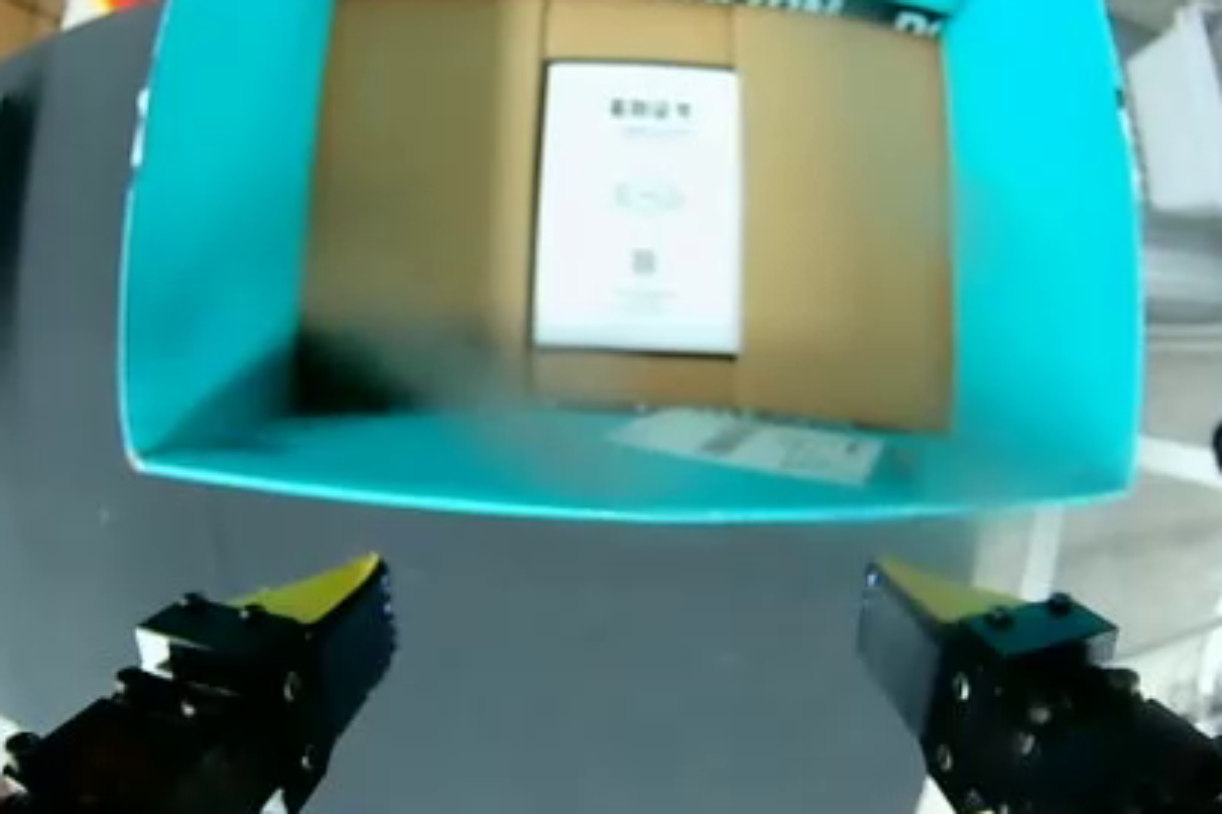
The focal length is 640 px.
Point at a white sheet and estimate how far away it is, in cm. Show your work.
Location: (639, 210)
Edge pixels: (537, 205), (740, 210)
Apparent size = √((740 - 537)² + (210 - 205)²) = 203 px
True size ≈ 11.2 cm
Distance = focal length × true size / apparent size = 640 × 11.2 / 203 = 35.3 cm
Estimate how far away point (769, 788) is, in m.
0.355
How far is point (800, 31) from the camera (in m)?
0.345
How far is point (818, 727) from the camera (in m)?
0.355
